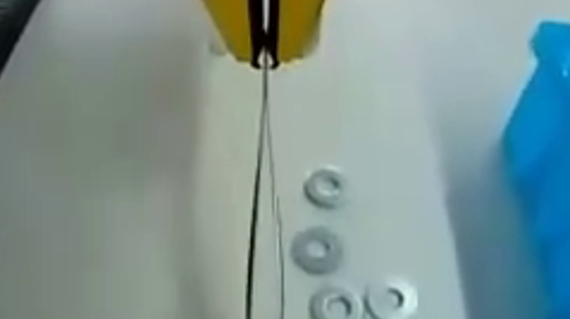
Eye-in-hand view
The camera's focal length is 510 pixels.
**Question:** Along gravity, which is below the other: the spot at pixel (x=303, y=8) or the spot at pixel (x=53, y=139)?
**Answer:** the spot at pixel (x=53, y=139)

